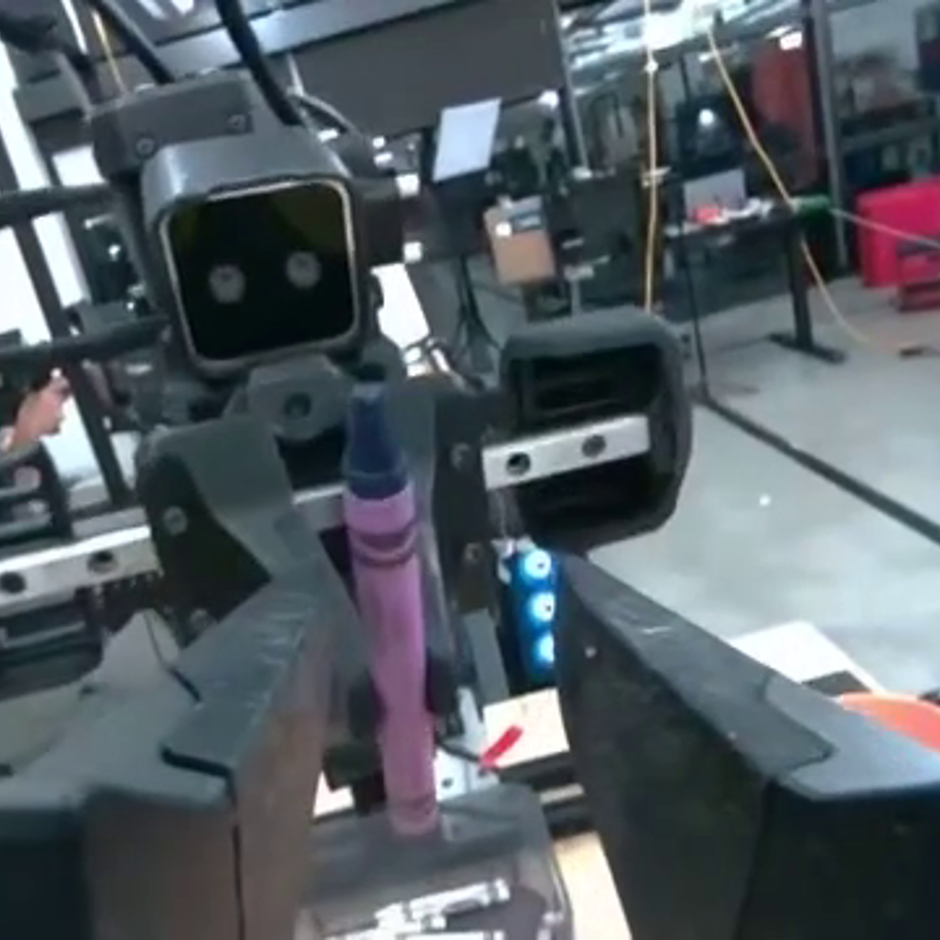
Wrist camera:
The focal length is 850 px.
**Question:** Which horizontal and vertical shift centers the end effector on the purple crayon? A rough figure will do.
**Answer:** 1 cm left, then 1 cm up

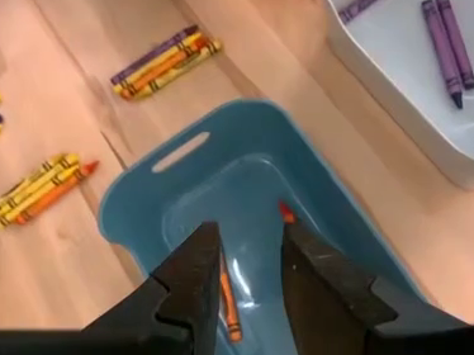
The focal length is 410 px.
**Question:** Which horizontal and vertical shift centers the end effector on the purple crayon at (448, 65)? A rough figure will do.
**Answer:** 16 cm right, then 3 cm up

